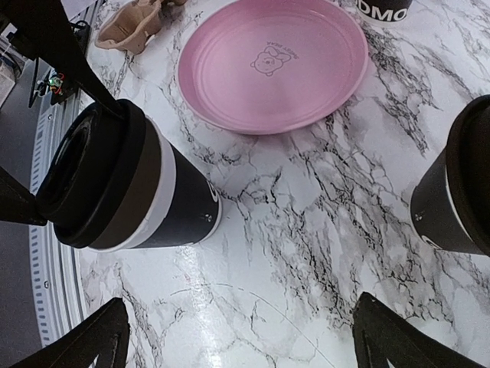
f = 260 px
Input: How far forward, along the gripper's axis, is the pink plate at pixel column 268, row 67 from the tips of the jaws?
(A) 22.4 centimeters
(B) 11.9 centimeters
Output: A
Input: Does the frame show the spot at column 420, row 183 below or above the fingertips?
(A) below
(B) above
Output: B
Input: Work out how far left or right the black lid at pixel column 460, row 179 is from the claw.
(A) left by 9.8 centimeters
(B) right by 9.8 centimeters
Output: B
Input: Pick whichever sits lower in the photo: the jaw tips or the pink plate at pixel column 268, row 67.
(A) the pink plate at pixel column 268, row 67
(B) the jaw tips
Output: B
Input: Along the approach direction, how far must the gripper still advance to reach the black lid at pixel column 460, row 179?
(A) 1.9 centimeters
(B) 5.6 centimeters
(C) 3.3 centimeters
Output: A
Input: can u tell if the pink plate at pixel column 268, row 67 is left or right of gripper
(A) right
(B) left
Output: A
